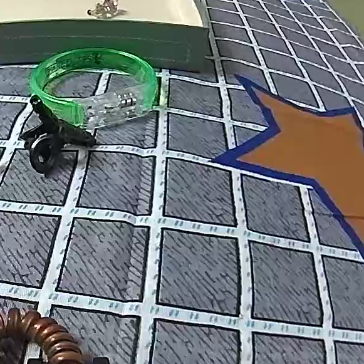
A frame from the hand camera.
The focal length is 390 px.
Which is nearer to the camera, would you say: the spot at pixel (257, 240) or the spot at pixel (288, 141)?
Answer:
spot at pixel (257, 240)
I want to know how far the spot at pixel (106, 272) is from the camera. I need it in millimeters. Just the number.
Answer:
144
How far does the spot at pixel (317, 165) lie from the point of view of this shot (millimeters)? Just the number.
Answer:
221
